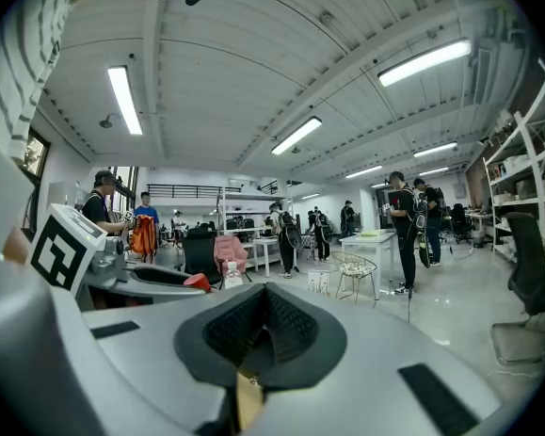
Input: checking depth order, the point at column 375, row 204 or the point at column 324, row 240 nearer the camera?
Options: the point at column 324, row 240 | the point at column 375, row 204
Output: the point at column 324, row 240
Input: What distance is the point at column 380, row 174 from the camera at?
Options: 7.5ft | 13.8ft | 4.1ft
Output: 13.8ft
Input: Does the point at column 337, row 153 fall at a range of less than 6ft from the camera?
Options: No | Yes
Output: No
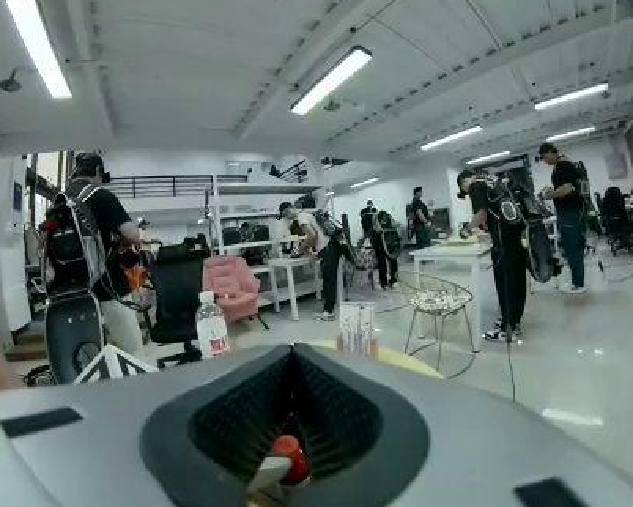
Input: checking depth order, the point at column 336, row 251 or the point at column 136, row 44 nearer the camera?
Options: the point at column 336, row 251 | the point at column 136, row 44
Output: the point at column 136, row 44
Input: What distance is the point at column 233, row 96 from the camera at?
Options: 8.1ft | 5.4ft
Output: 8.1ft
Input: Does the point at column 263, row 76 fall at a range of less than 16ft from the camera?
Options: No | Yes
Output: Yes
